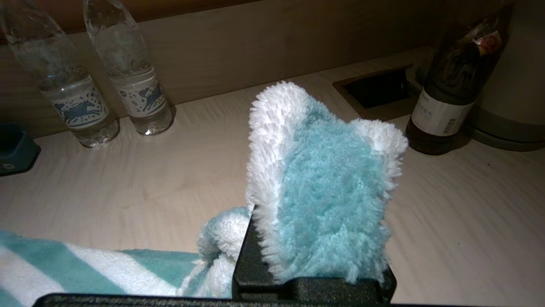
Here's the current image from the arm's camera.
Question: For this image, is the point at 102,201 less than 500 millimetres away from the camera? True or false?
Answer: true

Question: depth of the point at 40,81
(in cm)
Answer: 35.6 centimetres

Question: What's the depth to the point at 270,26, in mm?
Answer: 460 millimetres

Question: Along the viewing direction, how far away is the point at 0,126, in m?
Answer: 0.405 metres

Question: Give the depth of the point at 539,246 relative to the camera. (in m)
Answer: 0.299 metres

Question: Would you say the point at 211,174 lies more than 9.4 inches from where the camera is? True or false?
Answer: true

